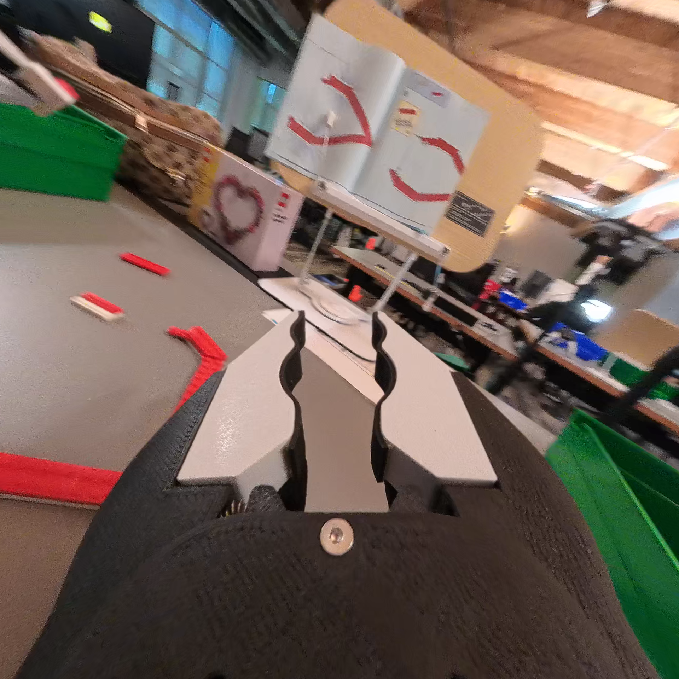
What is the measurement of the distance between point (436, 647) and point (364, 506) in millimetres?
179

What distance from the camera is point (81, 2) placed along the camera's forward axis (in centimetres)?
380.9

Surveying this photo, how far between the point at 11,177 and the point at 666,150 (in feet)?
20.617

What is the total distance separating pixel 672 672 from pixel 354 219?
42.1cm

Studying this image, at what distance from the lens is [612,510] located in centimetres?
17.3

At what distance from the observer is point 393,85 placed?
1.176 ft

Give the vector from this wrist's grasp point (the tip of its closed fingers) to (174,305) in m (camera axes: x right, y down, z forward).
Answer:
(-0.174, -0.023, 0.148)

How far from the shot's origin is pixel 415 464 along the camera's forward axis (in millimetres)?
66

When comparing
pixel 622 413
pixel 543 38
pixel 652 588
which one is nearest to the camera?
pixel 652 588

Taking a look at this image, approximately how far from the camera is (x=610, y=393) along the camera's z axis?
49.98 inches

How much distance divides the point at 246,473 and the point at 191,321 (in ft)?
0.869

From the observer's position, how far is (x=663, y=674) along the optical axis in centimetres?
11.2

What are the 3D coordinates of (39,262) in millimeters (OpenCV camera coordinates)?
(-276, -71, 263)

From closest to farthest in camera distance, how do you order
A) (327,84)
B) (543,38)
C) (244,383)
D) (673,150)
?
(244,383) → (327,84) → (543,38) → (673,150)

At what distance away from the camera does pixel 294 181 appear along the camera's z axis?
0.377 metres

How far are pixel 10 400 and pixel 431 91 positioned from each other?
0.504 metres

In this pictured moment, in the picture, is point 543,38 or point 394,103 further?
point 543,38

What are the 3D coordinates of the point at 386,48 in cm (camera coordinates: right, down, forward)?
(5.9, -36.3, 35.6)

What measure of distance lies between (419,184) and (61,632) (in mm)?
447

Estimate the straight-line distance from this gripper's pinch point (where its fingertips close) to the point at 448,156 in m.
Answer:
0.351

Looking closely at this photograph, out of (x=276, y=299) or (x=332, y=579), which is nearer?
(x=332, y=579)

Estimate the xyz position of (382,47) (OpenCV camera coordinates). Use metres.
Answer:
(0.054, -0.365, 0.355)

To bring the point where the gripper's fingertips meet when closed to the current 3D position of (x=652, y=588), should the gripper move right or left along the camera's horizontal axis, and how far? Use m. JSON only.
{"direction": "right", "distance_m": 0.144}

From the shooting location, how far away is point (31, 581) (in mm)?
109

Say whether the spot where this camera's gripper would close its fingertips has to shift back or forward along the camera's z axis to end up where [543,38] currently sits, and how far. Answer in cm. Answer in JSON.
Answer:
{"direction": "forward", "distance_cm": 299.1}

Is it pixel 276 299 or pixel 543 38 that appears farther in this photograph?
pixel 543 38

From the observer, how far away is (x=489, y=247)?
426 millimetres
